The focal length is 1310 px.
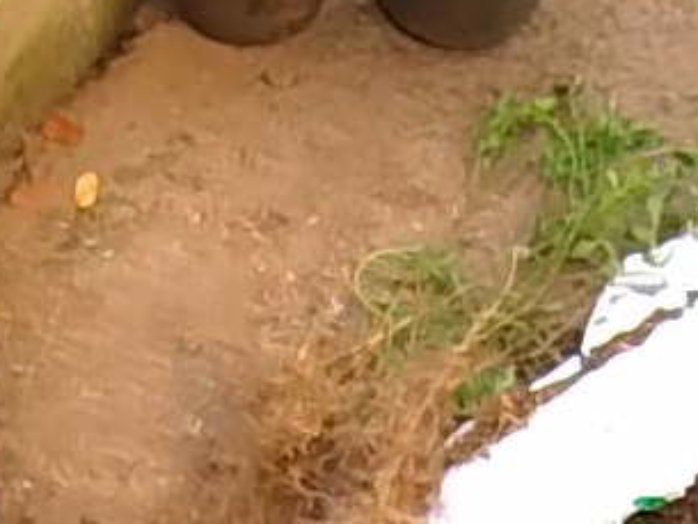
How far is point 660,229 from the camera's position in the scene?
0.79 m

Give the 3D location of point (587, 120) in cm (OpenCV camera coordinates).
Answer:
(15.0, -9.0, 83.0)

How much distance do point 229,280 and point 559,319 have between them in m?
0.20

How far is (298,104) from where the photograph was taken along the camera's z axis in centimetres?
84.2

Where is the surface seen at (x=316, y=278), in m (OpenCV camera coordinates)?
(-0.020, 0.010, 0.795)

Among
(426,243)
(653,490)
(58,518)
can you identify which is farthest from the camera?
(426,243)

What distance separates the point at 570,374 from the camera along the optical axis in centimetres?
71.7

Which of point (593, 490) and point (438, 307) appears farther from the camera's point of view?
point (438, 307)

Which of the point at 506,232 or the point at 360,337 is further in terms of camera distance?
the point at 506,232

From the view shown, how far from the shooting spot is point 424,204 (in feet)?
2.69

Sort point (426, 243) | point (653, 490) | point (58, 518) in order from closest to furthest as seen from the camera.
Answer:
1. point (653, 490)
2. point (58, 518)
3. point (426, 243)

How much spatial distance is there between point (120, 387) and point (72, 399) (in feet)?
0.09

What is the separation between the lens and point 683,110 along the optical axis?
85.5 cm

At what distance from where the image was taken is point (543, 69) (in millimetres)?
870

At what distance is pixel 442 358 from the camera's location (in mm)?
693

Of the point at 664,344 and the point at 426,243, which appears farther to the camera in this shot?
the point at 426,243

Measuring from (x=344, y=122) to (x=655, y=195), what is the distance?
0.20 m

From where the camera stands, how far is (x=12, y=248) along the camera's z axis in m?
0.78

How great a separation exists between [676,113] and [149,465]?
40.3 centimetres

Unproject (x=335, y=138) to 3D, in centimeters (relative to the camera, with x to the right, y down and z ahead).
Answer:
(-0.9, -7.9, 83.6)

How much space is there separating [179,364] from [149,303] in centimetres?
4.4

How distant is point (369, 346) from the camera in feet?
2.37

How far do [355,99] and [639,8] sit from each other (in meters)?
0.21
